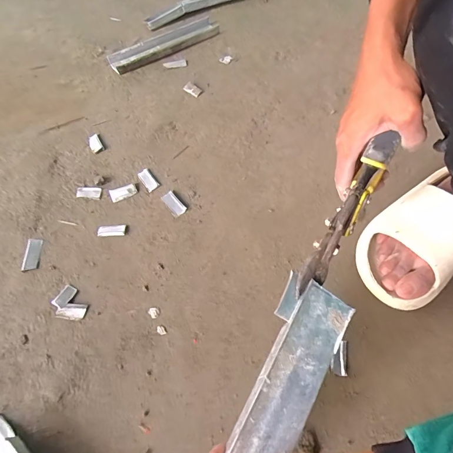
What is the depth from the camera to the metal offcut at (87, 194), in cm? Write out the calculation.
Edge pixels: (76, 191), (101, 193)
Physical size across the view ≈ 4.2 cm
Apparent size = √((101 - 76)² + (193 - 191)²) = 25 px
Focal length ≈ 330 px
Distance from the camera = focal length × physical size / apparent size = 330 × 4.2 / 25 = 55.4 cm
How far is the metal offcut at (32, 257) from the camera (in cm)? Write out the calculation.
Edge pixels: (35, 238), (28, 271)
Physical size across the view ≈ 4.9 cm
Apparent size = √((35 - 28)² + (271 - 238)²) = 34 px
Distance from the camera = focal length × physical size / apparent size = 330 × 4.9 / 34 = 47.6 cm
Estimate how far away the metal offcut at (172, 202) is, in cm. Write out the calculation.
Edge pixels: (165, 194), (182, 214)
Physical size across the view ≈ 4.2 cm
Apparent size = √((182 - 165)² + (214 - 194)²) = 26 px
Distance from the camera = focal length × physical size / apparent size = 330 × 4.2 / 26 = 53.3 cm
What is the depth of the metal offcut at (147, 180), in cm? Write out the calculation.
Edge pixels: (142, 170), (155, 189)
Physical size across the view ≈ 3.8 cm
Apparent size = √((155 - 142)² + (189 - 170)²) = 23 px
Distance from the camera = focal length × physical size / apparent size = 330 × 3.8 / 23 = 54.5 cm
